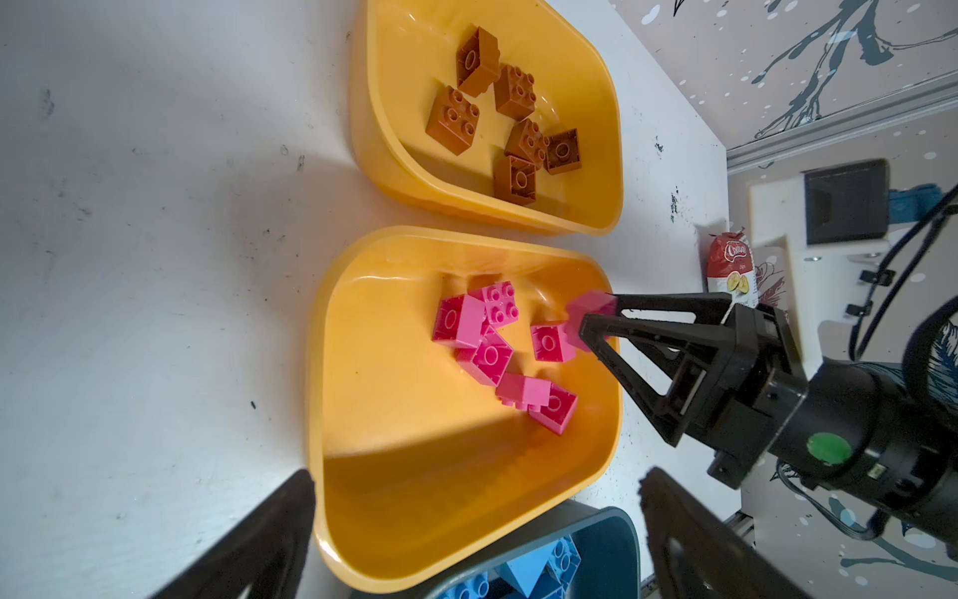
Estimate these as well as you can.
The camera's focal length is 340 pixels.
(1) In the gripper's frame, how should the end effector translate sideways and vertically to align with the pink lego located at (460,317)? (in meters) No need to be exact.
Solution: Left by 0.01 meters, down by 0.03 meters
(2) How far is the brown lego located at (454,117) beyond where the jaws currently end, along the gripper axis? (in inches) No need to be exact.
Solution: 9 inches
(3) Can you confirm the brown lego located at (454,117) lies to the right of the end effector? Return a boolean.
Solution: False
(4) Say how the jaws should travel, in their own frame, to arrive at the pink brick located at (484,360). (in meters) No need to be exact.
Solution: Right by 0.01 meters, down by 0.07 meters, forward by 0.14 meters
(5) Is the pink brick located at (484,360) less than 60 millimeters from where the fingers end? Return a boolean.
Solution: False
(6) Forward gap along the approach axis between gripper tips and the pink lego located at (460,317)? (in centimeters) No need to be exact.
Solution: 13 centimeters
